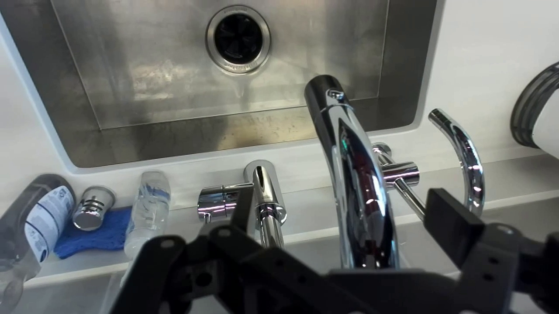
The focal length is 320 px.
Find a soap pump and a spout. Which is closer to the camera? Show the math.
Soap pump: at (150, 201), depth: about 45.7 cm
Spout: at (360, 183), depth: about 17.2 cm
Compare the depths: 17.2 < 45.7
Closer: spout
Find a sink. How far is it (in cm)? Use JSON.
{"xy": [153, 87], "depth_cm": 60.3}
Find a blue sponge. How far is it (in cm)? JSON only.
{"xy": [98, 231], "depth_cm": 46.6}
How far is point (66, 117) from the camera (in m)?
0.499
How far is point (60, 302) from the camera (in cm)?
41.7
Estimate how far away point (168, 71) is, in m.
0.594
